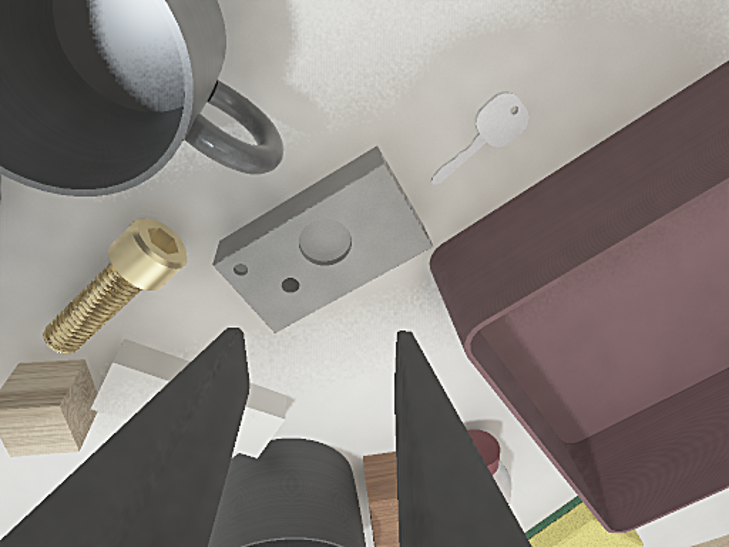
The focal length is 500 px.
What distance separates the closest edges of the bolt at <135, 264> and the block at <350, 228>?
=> 1.4 centimeters
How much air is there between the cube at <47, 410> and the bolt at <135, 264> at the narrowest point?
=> 2.2 centimeters
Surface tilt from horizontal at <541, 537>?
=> 88°
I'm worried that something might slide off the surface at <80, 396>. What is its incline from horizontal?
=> 90°
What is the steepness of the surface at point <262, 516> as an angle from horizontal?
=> 88°
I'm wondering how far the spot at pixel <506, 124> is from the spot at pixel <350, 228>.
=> 9.0 centimeters
